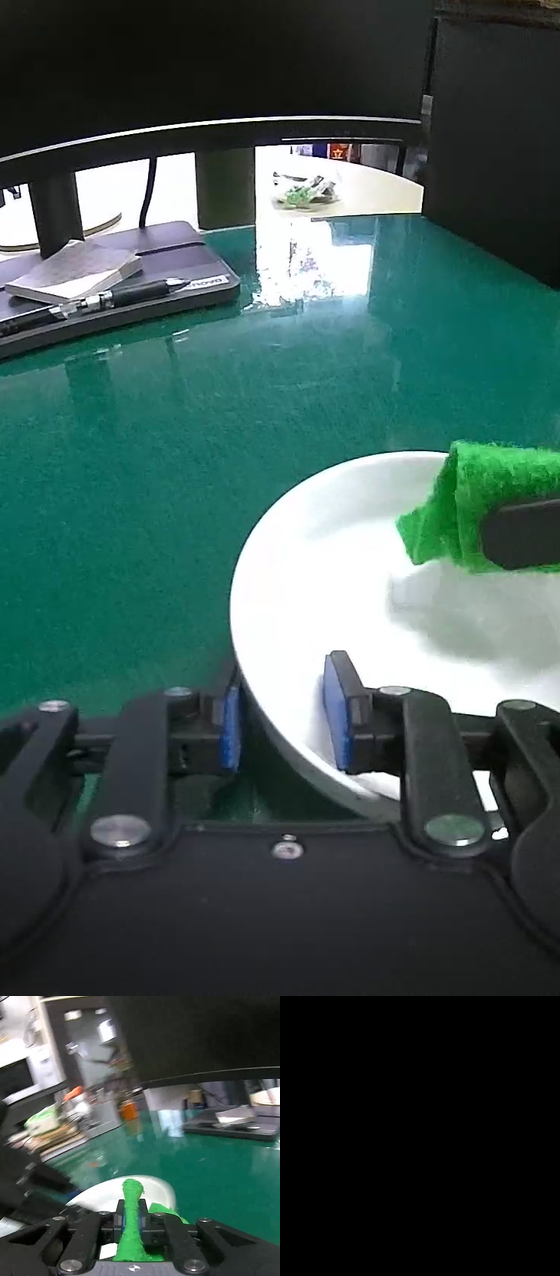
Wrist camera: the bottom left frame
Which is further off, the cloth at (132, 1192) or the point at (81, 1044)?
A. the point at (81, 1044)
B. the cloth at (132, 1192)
A. the point at (81, 1044)
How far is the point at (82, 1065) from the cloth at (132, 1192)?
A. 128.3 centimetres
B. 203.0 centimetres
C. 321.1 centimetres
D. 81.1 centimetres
A. 128.3 centimetres
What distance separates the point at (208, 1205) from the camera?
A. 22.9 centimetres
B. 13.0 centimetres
A. 22.9 centimetres
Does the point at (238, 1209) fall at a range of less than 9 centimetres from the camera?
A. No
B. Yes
A. No
